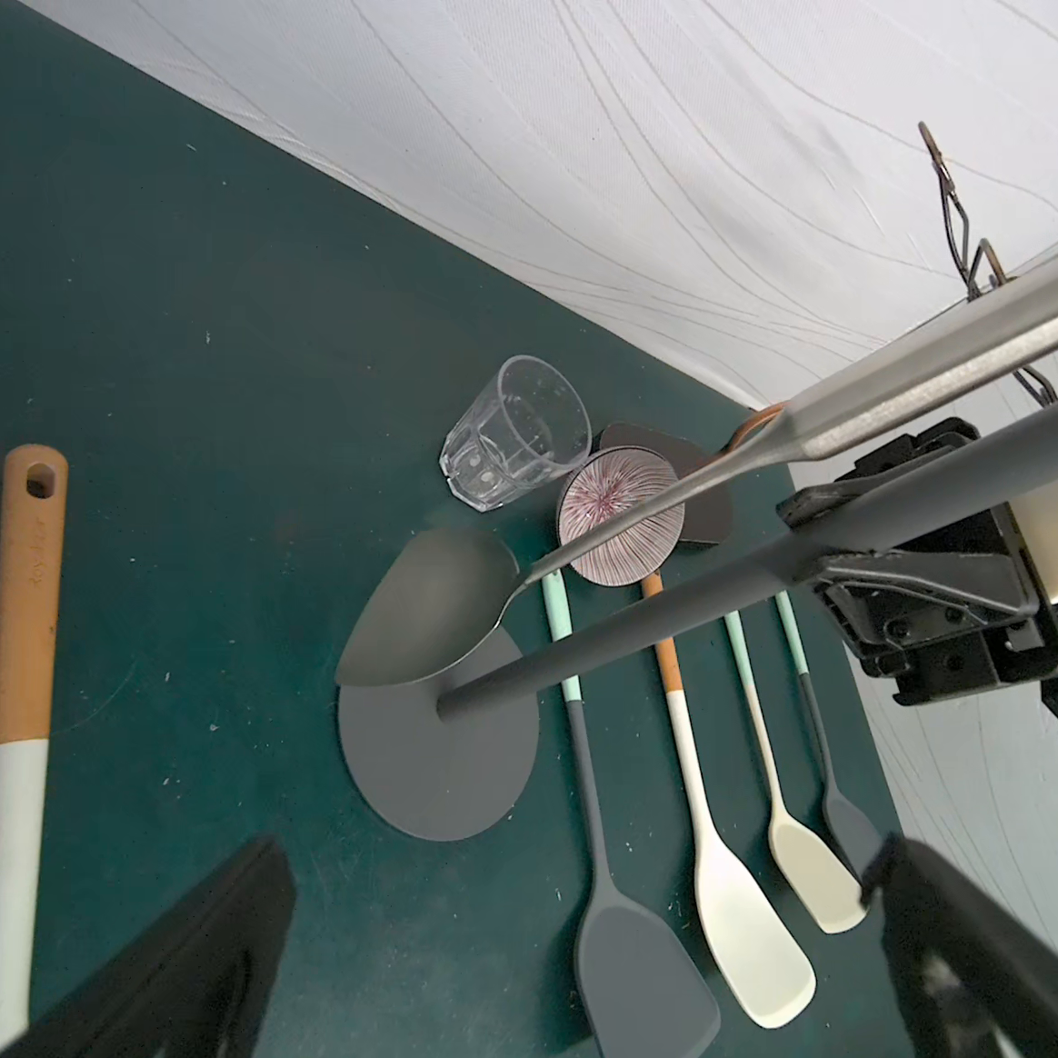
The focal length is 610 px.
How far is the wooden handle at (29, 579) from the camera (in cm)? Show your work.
Real size ≈ 12.2 cm
Endpoints: (21, 739), (36, 445)
Size in the image = √((36 - 21)² + (739 - 445)²) = 294 px
Depth = focal length · real size / size in the image = 610 · 12.2 / 294 = 25.3 cm
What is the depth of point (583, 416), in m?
0.452
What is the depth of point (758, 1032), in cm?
46.2
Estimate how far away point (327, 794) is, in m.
0.319
